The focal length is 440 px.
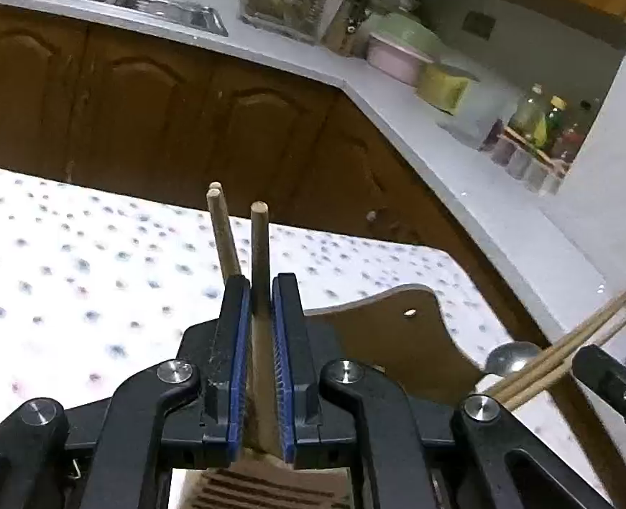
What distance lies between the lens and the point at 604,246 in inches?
29.99

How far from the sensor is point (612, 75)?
0.938 metres

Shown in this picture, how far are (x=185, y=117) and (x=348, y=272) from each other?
0.807m

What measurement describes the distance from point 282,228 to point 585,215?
66.8cm

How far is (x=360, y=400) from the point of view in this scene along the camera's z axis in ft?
0.249

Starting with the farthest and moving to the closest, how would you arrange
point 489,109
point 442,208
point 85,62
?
point 489,109
point 85,62
point 442,208

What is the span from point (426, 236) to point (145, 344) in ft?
1.963

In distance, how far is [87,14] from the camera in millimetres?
852

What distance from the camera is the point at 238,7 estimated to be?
139.2cm

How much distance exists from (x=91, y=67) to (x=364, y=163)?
0.737 meters

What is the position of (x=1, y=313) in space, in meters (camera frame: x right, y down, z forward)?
(-0.238, 0.057, 0.283)

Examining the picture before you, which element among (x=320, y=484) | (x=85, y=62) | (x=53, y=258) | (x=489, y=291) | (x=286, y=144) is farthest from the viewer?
(x=286, y=144)

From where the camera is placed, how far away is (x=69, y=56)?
0.914 metres

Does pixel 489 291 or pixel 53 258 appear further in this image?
pixel 489 291

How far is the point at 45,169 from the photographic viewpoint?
1.098 m

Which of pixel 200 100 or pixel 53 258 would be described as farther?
pixel 200 100

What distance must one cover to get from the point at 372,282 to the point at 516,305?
24.4 centimetres

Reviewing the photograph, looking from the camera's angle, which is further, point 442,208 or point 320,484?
point 442,208

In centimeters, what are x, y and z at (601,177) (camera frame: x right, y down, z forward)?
(60.9, -12.6, 77.5)

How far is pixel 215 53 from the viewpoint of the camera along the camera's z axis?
1031 millimetres

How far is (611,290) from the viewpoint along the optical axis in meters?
0.713

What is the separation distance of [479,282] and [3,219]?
0.656 metres

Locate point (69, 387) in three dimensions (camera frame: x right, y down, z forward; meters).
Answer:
(-0.167, 0.102, 0.273)
